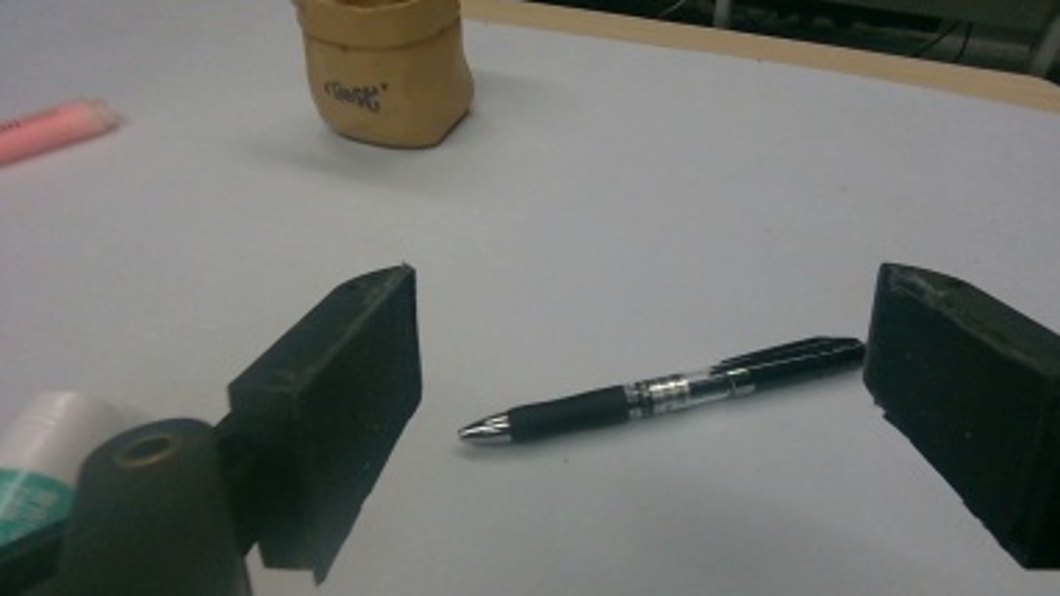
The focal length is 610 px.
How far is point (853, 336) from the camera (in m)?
0.223
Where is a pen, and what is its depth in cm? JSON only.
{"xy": [753, 372], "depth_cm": 20.1}
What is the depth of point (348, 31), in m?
0.277
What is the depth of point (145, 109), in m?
0.364
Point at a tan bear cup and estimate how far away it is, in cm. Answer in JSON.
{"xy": [389, 76], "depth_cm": 29.0}
